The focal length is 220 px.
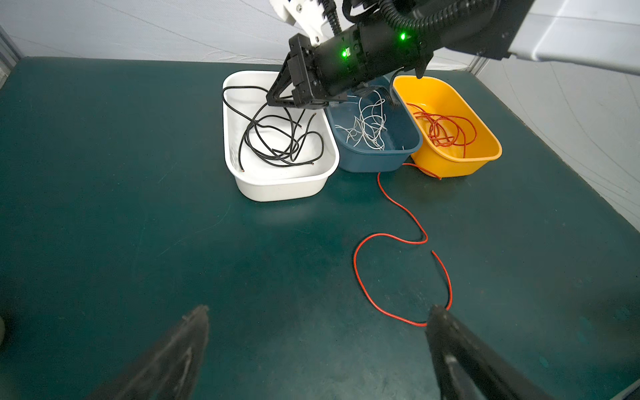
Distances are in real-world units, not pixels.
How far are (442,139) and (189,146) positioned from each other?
0.515 m

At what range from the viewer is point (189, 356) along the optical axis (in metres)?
0.082

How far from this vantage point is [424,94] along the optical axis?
0.557m

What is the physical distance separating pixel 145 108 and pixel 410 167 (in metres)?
0.512

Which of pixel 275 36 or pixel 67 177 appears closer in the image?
pixel 67 177

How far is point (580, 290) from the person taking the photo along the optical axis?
1.187 feet

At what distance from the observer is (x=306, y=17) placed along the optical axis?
265mm

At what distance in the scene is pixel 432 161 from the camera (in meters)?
0.408

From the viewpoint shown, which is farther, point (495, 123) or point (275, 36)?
point (495, 123)

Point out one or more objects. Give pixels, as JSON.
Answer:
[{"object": "red cables", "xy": [447, 132]}, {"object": "black cables", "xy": [273, 145]}, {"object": "white cables", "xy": [367, 127]}]

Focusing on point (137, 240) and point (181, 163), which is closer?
point (137, 240)

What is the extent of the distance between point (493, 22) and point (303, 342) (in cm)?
33.0

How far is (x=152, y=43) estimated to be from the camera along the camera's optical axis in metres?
0.478

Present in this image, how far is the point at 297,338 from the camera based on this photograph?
261mm

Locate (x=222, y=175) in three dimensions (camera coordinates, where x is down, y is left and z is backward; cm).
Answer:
(-2.6, 15.0, -36.1)

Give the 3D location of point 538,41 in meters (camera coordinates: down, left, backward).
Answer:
(-0.101, -0.159, -0.159)

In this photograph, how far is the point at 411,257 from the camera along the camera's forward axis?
1.118 ft

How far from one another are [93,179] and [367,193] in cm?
41.5
